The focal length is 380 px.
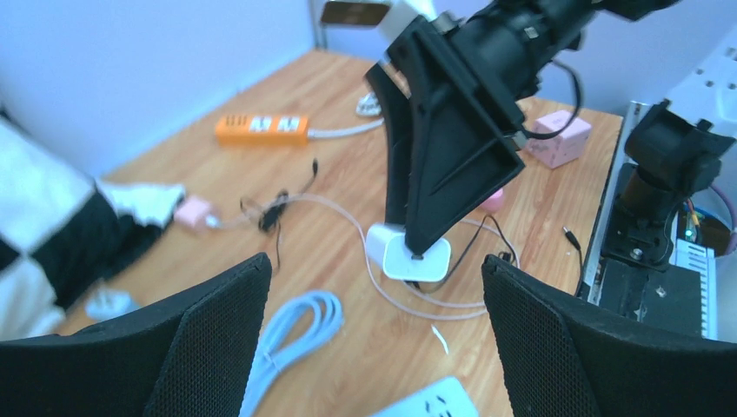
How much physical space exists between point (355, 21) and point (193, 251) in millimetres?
382

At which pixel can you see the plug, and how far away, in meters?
(408, 258), 0.221 meters

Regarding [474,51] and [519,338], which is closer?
[519,338]

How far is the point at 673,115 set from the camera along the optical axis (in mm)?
392

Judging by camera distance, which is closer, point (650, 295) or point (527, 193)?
point (650, 295)

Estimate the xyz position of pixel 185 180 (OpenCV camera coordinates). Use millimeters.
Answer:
(-303, -51, 596)

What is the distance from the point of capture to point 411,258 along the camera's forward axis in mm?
221

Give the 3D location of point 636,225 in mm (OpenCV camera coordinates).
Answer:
(334, 17, 474)

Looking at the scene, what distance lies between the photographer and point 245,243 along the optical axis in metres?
0.497

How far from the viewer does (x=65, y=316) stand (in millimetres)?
419

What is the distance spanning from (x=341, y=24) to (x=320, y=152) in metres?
0.397

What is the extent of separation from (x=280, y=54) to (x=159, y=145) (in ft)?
1.224

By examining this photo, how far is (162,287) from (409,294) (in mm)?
300

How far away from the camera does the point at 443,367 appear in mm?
373

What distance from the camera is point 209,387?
9.7 cm

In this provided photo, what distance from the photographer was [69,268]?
0.414 meters

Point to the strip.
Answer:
[432, 403]

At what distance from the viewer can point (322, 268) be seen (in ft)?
1.528

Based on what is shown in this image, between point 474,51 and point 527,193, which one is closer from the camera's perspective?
point 474,51
